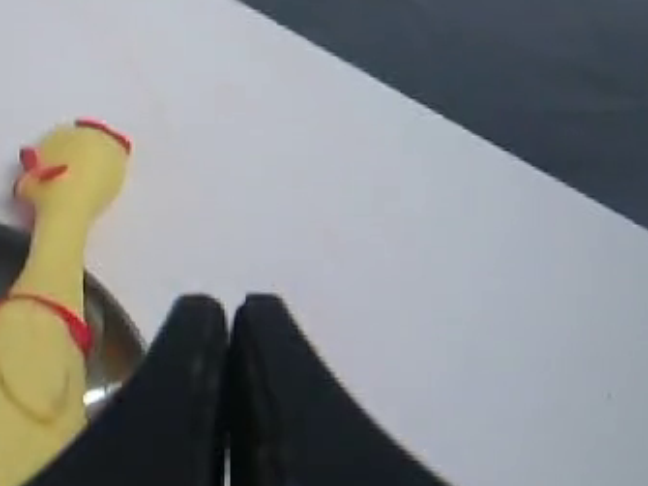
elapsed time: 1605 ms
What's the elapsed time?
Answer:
1605 ms
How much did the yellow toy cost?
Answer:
Can't tell from the photo.
Is the gap between the camera and the surface at 142,229 smaller than 1 meter? (yes/no)
Answer:
Yes
How much extra depth does the surface at 64,26 have over the chicken near 14,380? No need to be exact.
Answer:
0.28 meters
Estimate depth: the surface at 281,202. No need to be exact.
Answer:
0.56 meters
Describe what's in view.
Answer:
A yellow rubber chicken with red details lies partly over a shiny metal dish on a white surface, with dark gripper fingers at the bottom and a dark area at the upper right.
What's the extra depth of the surface at 380,30 beyond the surface at 122,372? No need to be exact.
Answer:
0.52 meters
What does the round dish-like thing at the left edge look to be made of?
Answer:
It looks like shiny metal.
